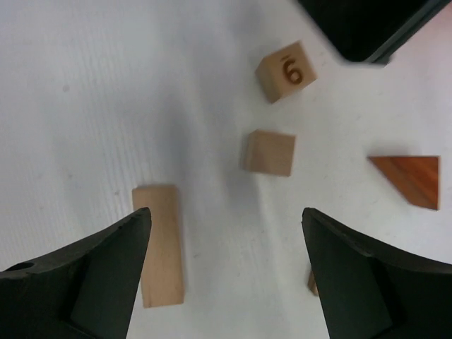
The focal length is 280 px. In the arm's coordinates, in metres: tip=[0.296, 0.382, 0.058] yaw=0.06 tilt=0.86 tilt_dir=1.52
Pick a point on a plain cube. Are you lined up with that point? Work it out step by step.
Plain cube: at (270, 152)
Going straight down, the gripper lands at: (219, 194)
Gap right in the picture ≈ 0.033 m
Gap up in the picture ≈ 0.031 m
Picture right, in the arm's axes = (cos(yaw), sin(yaw)) = (cos(0.06), sin(0.06)) = (0.998, 0.060)
Picture up, in the arm's axes = (-sin(yaw), cos(yaw)) = (-0.060, 0.998)
Move = gap right · picture right + gap up · picture up = 0.033 · (0.998, 0.060) + 0.031 · (-0.060, 0.998) = (0.031, 0.033) m
Target = tip + move = (0.296, 0.382) + (0.031, 0.033) = (0.327, 0.415) m
Distance to move = √(0.031² + 0.033²) = 0.045 m
Lined up (within 0.02 m)? 0.045 ≥ 0.02, so no
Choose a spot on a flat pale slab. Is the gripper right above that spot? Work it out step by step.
Flat pale slab: at (162, 243)
Going straight down, the gripper lands at: (219, 194)
Gap right in the picture ≈ -0.044 m
Gap up in the picture ≈ -0.034 m
Picture right, in the arm's axes = (cos(yaw), sin(yaw)) = (cos(0.06), sin(0.06)) = (0.998, 0.060)
Picture up, in the arm's axes = (-sin(yaw), cos(yaw)) = (-0.060, 0.998)
Move = gap right · picture right + gap up · picture up = -0.044 · (0.998, 0.060) + (-0.034) · (-0.060, 0.998) = (-0.042, -0.037) m
Target = tip + move = (0.296, 0.382) + (-0.042, -0.037) = (0.254, 0.345) m
Distance to move = √((-0.042)² + (-0.037)²) = 0.056 m
Lined up (within 0.02 m)? 0.056 ≥ 0.02, so no
